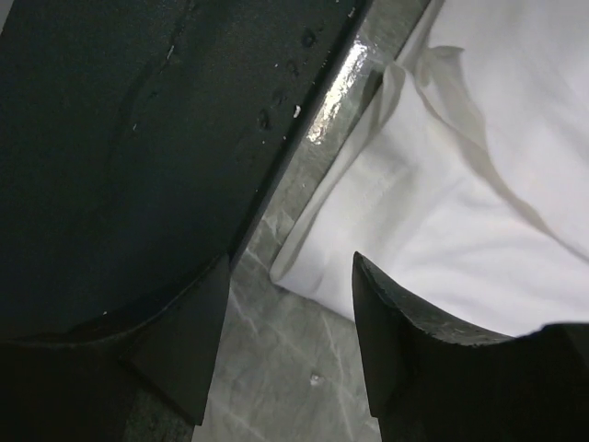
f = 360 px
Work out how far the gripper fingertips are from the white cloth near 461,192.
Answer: Something like 11.6 cm.
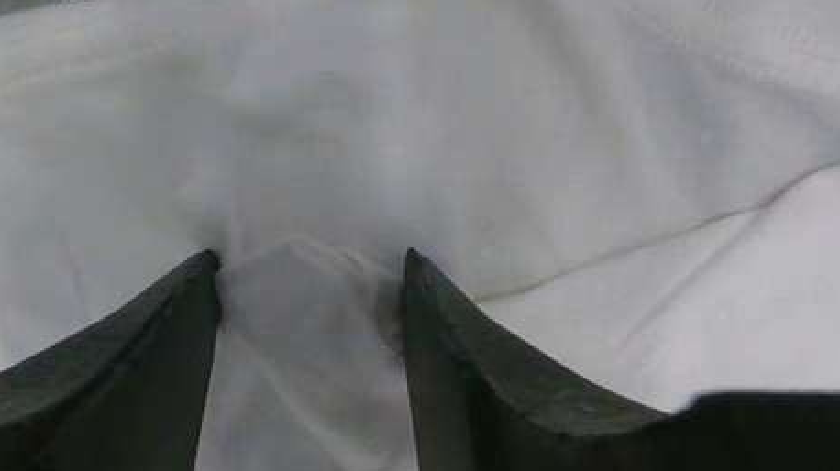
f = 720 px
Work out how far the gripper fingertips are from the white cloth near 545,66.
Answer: Something like 6.3 cm.
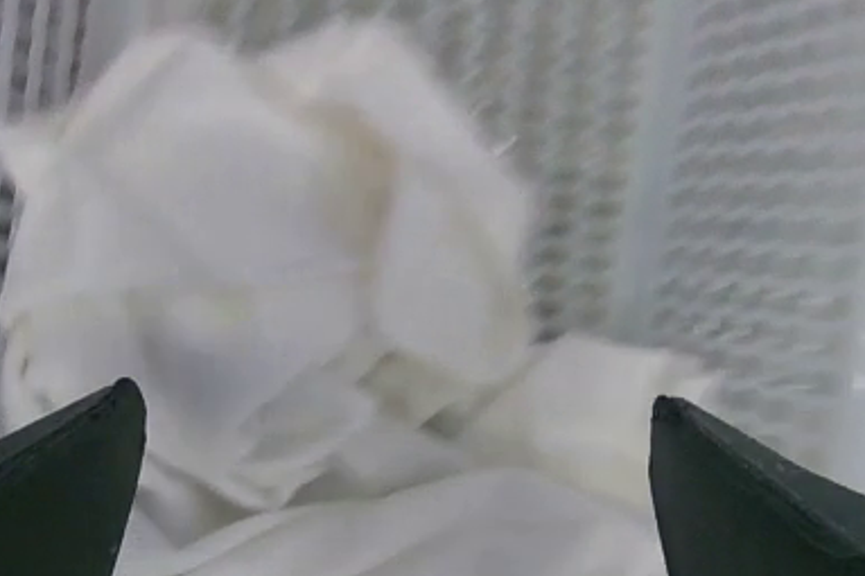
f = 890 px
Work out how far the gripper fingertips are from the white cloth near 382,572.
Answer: Something like 11.5 cm.
